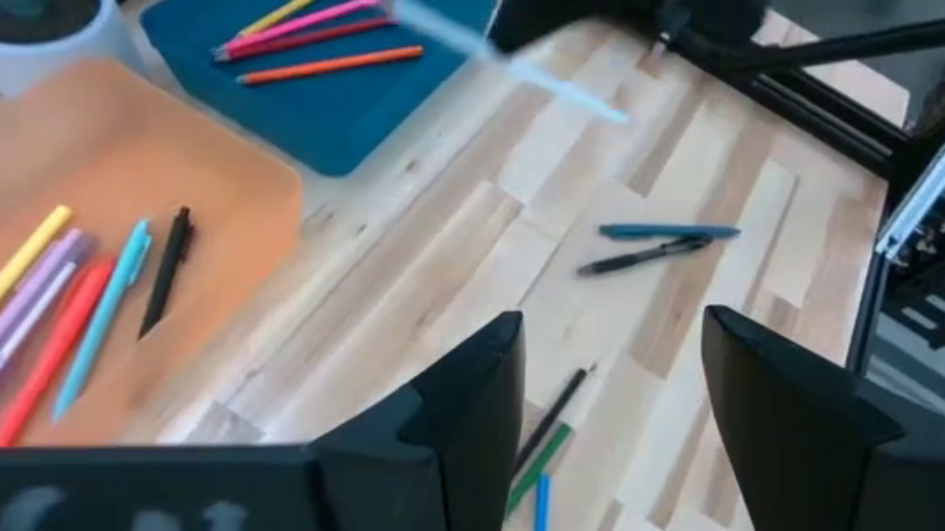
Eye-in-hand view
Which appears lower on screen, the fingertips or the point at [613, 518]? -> the point at [613, 518]
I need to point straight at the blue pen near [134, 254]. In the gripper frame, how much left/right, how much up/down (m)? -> 0.307 left; 0.091 down
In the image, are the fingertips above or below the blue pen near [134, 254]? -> below
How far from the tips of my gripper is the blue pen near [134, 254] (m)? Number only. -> 0.416
